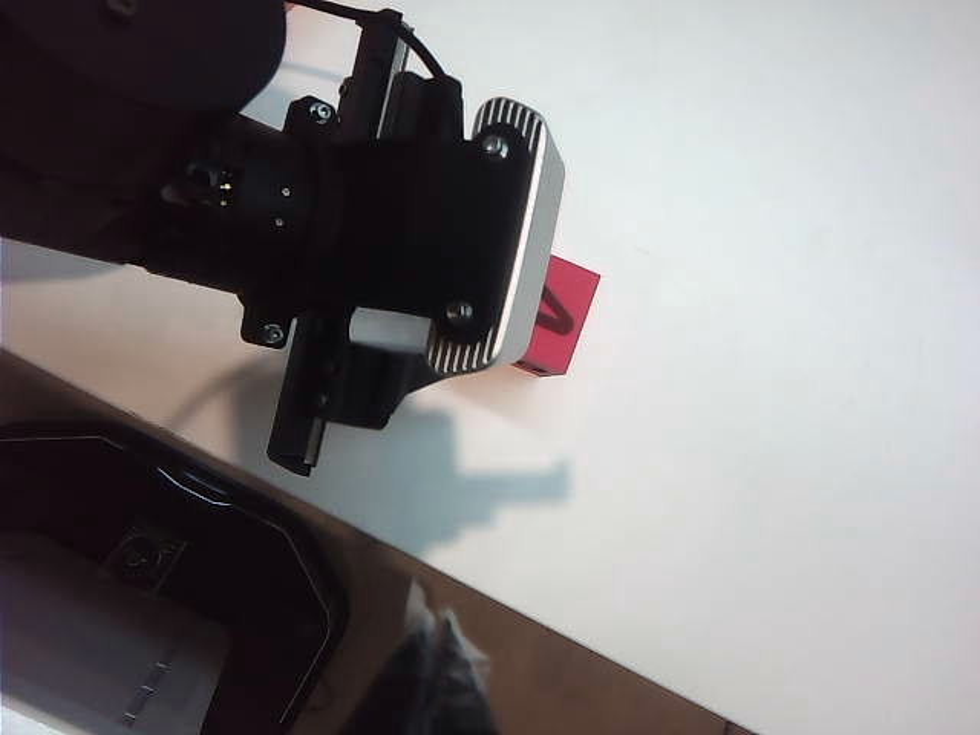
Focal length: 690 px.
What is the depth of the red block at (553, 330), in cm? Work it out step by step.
Actual size ≈ 5.4 cm
Endpoints: (539, 375), (576, 265)
Size in pixels = √((576 - 539)² + (375 - 265)²) = 116 px
Distance = focal length · actual size / size in pixels = 690 · 5.4 / 116 = 32.1 cm
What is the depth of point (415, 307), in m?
0.194
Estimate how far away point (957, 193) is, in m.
0.417
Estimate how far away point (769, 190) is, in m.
0.395
